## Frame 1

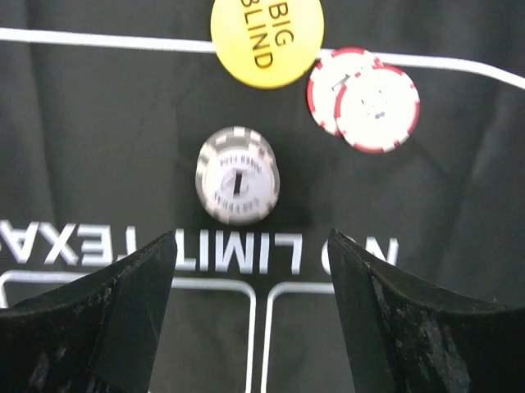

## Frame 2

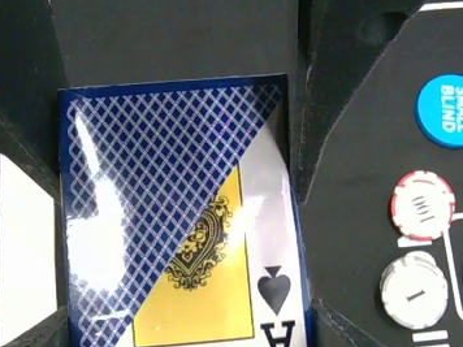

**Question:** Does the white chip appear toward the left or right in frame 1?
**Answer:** Right

